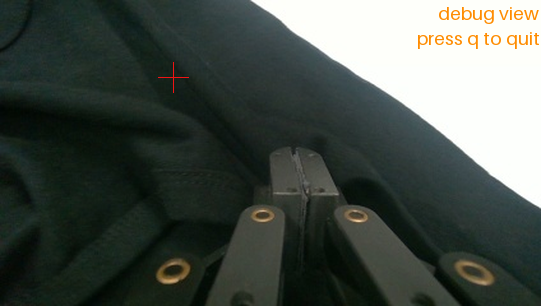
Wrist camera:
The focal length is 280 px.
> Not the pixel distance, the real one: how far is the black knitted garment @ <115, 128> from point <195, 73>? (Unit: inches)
approx. 1.7 inches
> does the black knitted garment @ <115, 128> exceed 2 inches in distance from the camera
yes
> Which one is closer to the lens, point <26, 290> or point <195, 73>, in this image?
point <26, 290>
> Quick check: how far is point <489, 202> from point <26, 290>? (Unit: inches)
approx. 6.5 inches
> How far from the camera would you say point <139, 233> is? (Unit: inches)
approx. 3.6 inches
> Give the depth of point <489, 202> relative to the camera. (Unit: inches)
approx. 4.2 inches
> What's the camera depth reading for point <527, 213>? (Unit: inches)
approx. 4.2 inches
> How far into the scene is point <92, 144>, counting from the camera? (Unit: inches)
approx. 4.4 inches
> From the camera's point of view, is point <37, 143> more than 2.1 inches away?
yes
